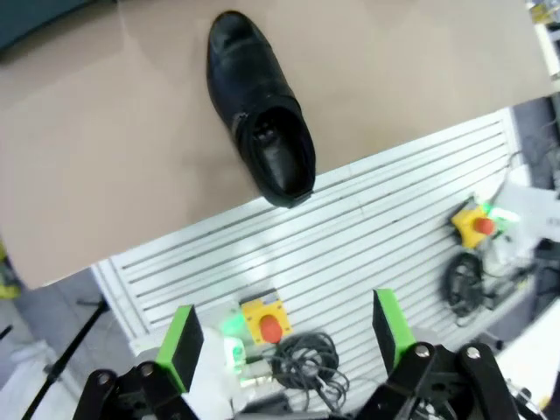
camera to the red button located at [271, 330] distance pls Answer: ~20.0 in
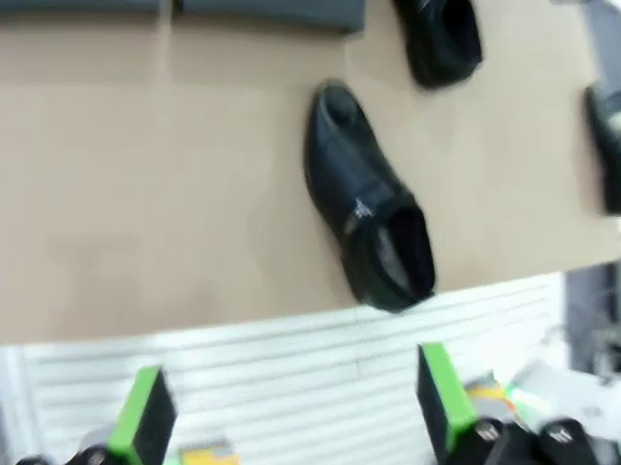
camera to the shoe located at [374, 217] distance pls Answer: ~17.5 in
